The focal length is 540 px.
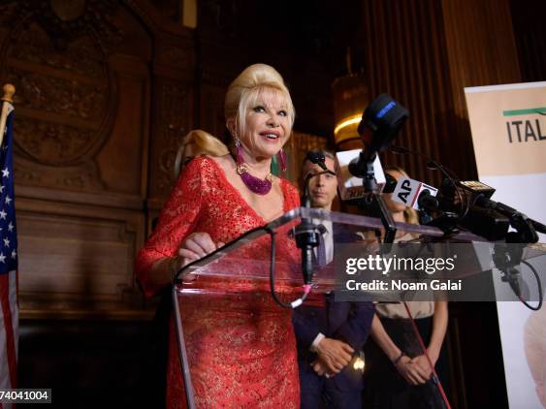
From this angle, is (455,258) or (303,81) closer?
(455,258)

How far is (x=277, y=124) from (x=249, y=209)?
0.21 metres

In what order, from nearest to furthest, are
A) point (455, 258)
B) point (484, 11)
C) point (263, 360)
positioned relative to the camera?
1. point (455, 258)
2. point (263, 360)
3. point (484, 11)

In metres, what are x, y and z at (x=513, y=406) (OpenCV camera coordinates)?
(0.78, 0.65, 1.74)

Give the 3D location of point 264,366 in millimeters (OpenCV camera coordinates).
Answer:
(-17, 326, 1091)

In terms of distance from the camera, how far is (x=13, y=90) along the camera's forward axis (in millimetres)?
2800

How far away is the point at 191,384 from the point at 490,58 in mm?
2202

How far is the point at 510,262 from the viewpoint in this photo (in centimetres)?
96

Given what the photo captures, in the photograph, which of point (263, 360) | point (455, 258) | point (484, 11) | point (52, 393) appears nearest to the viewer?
point (455, 258)

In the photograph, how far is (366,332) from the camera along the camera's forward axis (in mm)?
959

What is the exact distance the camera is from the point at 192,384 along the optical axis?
0.95 metres

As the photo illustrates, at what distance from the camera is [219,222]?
1181 millimetres

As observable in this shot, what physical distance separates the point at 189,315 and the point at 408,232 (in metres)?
0.40

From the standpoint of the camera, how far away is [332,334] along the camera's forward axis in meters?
0.94

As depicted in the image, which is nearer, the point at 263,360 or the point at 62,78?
the point at 263,360

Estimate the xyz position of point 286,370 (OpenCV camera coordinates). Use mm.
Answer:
(28, 345, 1127)

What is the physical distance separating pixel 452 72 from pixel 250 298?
1742 mm

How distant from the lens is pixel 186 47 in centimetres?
441

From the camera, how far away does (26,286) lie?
3.42 metres

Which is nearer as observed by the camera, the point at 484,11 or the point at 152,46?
the point at 484,11

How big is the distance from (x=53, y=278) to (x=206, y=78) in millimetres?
1930

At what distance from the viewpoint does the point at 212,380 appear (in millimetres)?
1017

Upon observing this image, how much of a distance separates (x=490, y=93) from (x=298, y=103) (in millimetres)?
2932
